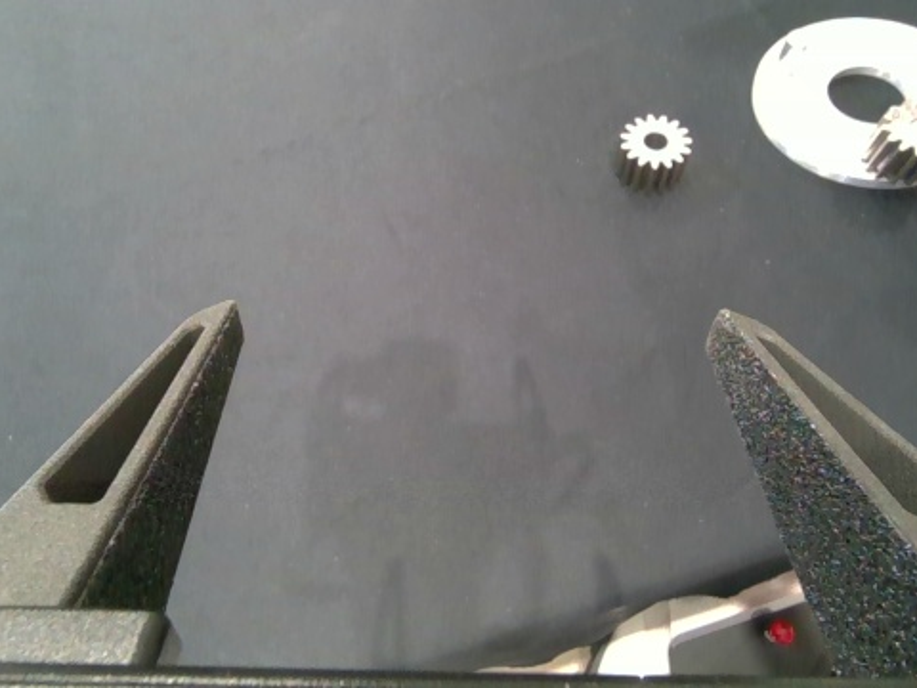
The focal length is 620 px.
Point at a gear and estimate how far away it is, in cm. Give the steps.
Location: (656, 150)
Edges: (647, 188), (661, 117)
Apparent span = sqrt((661 - 647)^2 + (188 - 117)^2) = 72 px
Actual span ≈ 4.5 cm
Depth = focal length * actual span / apparent span = 620 * 4.5 / 72 = 38.8 cm
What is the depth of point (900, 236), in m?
0.366
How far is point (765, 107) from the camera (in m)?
0.407
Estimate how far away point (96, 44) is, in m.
0.505
